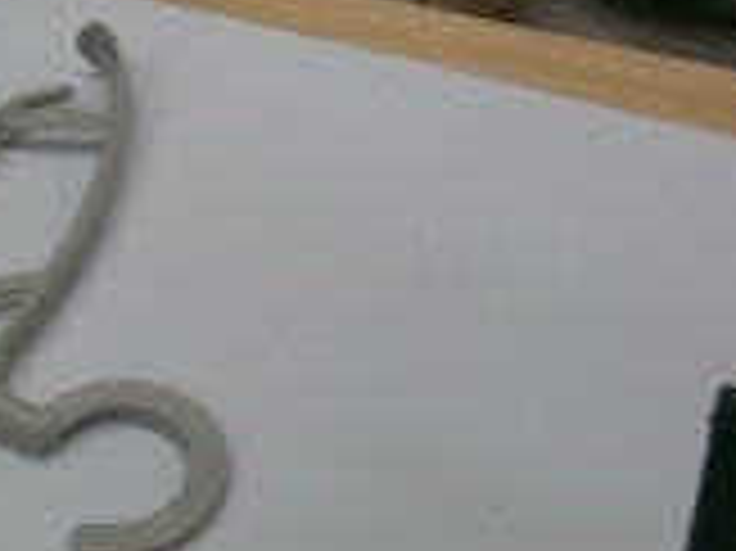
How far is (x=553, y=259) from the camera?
36.8 cm

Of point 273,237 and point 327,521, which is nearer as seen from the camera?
point 327,521

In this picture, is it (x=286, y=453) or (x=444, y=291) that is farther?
(x=444, y=291)

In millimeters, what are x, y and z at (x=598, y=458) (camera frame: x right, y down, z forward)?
(63, 53, 298)

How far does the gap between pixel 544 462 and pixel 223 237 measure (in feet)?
0.471

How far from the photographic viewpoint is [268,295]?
0.344m

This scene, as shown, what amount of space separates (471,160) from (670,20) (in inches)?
62.37

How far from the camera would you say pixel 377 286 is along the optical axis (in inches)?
13.83

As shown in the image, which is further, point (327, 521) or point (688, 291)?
point (688, 291)

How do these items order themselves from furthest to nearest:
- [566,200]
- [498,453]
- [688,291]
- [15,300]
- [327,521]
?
[566,200] > [688,291] > [15,300] > [498,453] > [327,521]

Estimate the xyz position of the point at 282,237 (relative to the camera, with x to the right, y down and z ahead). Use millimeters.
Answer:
(-33, -14, 370)

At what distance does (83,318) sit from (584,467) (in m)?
0.166

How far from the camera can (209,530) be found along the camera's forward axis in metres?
0.266

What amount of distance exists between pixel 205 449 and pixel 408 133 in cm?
19.4

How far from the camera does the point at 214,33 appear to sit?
496 mm

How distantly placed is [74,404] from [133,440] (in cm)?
2.2

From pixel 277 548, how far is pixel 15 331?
0.384 feet

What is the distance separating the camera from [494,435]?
0.987 feet

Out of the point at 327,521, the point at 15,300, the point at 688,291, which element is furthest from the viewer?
the point at 688,291

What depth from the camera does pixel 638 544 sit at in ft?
0.904

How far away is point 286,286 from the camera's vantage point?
13.72 inches

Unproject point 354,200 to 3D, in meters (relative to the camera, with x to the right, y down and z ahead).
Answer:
(-0.007, -0.028, 0.390)

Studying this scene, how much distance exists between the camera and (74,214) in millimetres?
376
